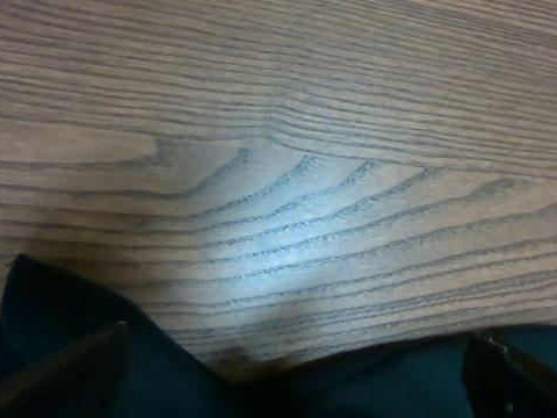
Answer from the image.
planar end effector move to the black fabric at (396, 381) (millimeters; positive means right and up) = [+46, -77]
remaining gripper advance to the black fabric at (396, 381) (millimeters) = 52
